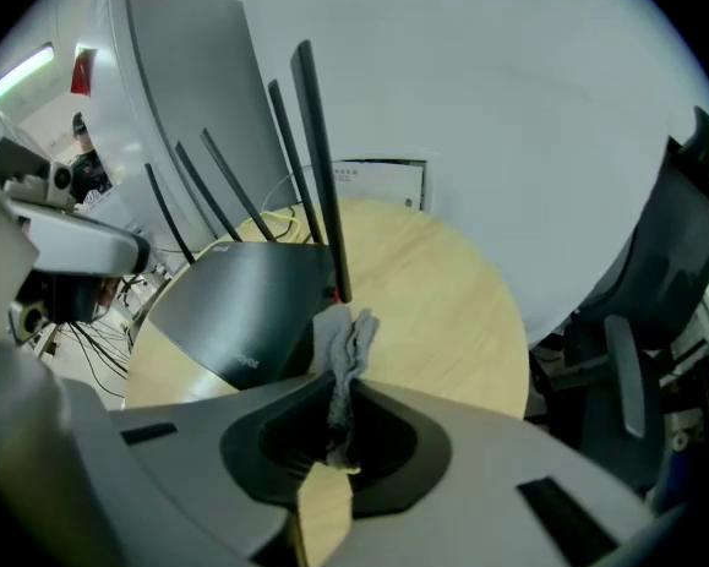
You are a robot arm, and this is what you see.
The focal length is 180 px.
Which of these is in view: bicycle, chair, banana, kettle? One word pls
Chair
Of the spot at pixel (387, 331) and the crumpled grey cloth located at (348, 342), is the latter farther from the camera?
No.
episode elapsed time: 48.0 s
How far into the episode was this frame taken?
48.0 s in
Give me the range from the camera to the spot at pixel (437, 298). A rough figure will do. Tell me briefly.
Estimated at 21 cm.
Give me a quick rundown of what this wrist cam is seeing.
The gripper is over a round light wood table, with a crumpled grey cloth between its jaws. A black device with several tall antennas, likely a router, sits on the table. There's a white wall behind, a black office chair on the right, and robot hardware plus a person in the background on the left.
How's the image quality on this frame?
It's usable but a bit soft, with fisheye distortion and dark corners.
